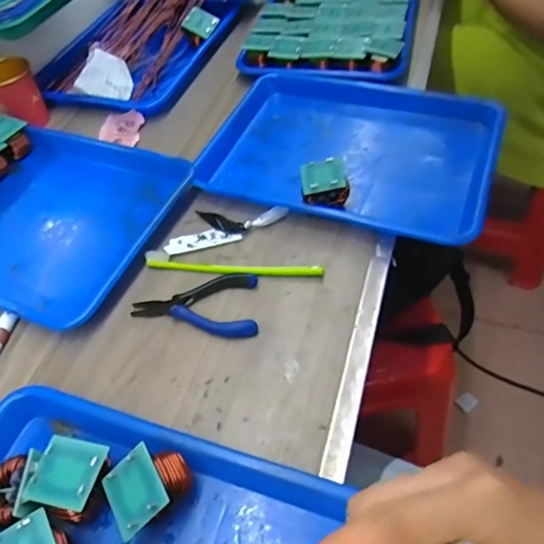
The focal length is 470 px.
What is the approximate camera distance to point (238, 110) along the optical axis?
653mm

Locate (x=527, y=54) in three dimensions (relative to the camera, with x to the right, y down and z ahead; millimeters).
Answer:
(578, -492, 1064)

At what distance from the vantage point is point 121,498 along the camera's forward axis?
33.5 cm

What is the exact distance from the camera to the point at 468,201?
52.0 cm

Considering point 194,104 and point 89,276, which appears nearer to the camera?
point 89,276

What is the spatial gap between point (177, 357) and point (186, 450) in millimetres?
101

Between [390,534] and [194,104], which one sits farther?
[194,104]

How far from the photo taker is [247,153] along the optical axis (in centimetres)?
61.9

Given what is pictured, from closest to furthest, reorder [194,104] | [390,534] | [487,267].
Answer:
1. [390,534]
2. [194,104]
3. [487,267]

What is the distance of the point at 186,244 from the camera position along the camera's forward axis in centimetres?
52.6

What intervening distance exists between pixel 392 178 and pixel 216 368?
1.041 feet

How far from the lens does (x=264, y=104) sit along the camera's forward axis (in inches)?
27.12

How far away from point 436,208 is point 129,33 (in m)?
0.62

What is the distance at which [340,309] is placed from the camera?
18.13 inches

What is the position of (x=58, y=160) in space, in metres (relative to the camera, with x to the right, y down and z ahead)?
(-0.296, -0.155, 0.653)

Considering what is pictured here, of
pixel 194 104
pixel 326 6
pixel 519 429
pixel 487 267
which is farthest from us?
pixel 487 267

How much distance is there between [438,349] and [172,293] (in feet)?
1.32

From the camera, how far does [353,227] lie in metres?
0.53

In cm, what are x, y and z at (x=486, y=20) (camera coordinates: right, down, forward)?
(51.5, -60.4, 112.9)

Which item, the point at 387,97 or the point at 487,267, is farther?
the point at 487,267

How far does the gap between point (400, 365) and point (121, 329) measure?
0.40 m

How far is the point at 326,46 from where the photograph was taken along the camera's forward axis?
2.334ft

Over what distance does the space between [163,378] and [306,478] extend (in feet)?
0.53
